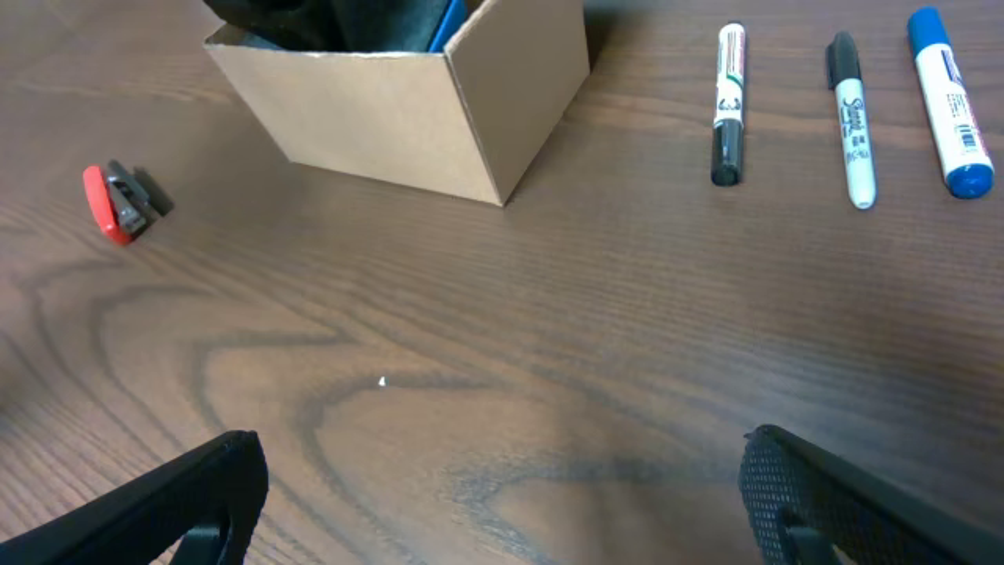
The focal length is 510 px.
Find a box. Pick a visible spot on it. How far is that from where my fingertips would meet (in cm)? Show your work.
Where the fingertips would meet: pixel (496, 467), depth ~ 9.5 cm
Box: pixel (427, 120), depth ~ 25.9 cm
Forward = object depth - fingertip depth = 25.9 - 9.5 = 16.4 cm
Right of the fingertips ~ -3.5 cm
Down from the fingertips ~ -11.6 cm
Total distance = sqrt(forward**2 + right**2 + down**2) = sqrt(16.4**2 + (-3.5)**2 + (-11.6)**2) = 20.4 cm
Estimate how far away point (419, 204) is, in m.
0.320
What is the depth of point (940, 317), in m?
0.198
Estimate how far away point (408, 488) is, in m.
0.215
